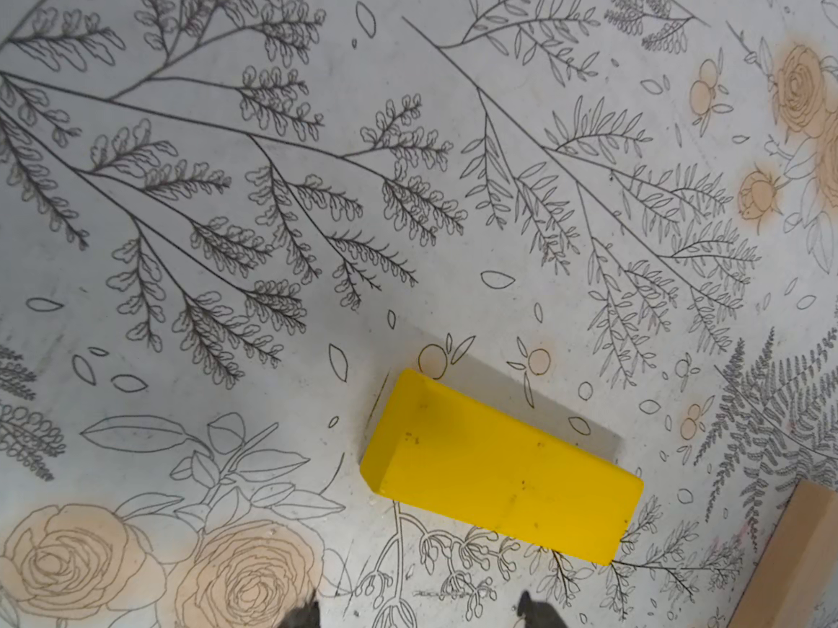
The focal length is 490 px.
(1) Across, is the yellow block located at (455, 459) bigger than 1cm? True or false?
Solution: True
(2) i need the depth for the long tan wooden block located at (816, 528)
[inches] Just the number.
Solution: 8.2
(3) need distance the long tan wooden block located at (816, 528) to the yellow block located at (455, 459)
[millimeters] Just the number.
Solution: 187
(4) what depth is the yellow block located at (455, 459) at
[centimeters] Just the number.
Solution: 12.6
